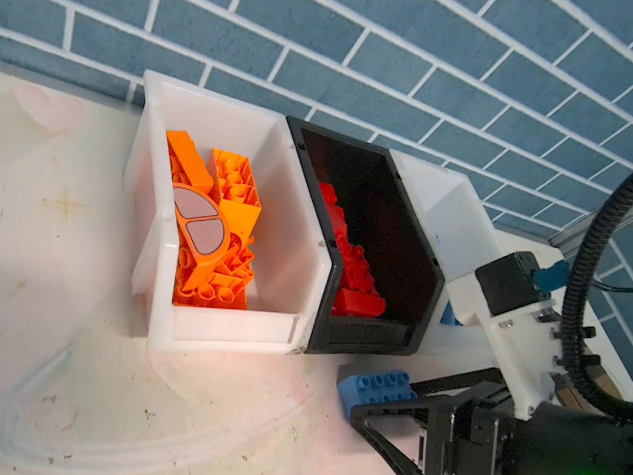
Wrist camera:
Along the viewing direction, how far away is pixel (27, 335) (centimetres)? Roughly 21.2 centimetres
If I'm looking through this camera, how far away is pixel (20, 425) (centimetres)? Roughly 18.4 centimetres
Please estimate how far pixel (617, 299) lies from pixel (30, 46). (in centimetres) Roughly 88.1 centimetres
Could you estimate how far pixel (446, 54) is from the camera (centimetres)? Roughly 48.5 centimetres
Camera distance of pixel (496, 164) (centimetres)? Roughly 64.6 centimetres
